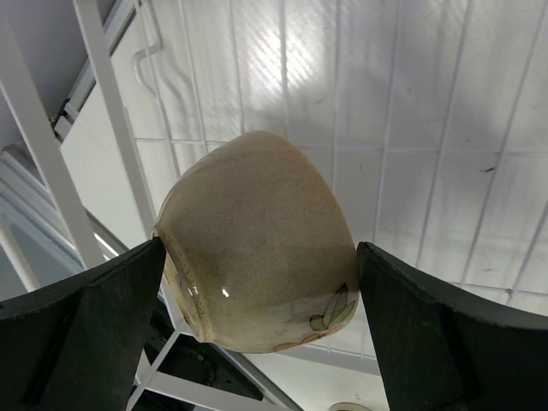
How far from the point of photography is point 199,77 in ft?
0.76

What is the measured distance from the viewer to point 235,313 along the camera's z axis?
4.91 inches

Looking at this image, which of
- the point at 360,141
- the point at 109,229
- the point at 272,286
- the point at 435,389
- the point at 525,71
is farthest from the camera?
the point at 109,229

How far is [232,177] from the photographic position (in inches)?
5.26

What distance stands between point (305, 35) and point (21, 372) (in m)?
0.20

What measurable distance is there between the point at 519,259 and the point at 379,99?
0.15 metres

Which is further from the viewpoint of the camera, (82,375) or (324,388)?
(324,388)

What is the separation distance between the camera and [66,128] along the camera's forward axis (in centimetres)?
31.2

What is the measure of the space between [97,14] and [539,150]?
0.26 metres

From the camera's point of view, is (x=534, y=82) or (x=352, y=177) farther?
(x=352, y=177)

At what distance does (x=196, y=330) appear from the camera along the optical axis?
13.4cm

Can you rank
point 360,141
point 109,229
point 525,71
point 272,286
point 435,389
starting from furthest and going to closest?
point 109,229, point 360,141, point 525,71, point 272,286, point 435,389

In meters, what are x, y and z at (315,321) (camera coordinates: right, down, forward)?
(0.017, 0.044, 0.130)

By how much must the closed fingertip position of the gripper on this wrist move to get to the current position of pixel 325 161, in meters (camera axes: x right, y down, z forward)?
(0.043, -0.050, 0.085)

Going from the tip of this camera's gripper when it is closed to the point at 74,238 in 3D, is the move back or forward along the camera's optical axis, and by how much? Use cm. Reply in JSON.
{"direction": "forward", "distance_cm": 3.6}

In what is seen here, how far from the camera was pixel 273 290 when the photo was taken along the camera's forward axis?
12.4cm

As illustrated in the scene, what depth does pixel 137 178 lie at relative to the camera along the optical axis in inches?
8.95

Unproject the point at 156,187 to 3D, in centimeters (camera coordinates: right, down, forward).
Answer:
(-10.3, -1.8, 29.7)

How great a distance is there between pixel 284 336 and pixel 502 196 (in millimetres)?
170

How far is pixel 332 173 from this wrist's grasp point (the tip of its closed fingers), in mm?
108

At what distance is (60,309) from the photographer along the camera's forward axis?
0.08 metres

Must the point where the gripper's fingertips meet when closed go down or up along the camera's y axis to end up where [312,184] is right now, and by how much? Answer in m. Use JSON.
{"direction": "up", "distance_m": 0.027}

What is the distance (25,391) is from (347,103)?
0.657 ft

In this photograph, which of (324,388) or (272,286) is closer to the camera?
(272,286)

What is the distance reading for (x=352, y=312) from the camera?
0.461ft

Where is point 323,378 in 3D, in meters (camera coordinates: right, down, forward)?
(0.055, 0.185, 0.361)

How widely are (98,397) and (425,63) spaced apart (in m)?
0.21
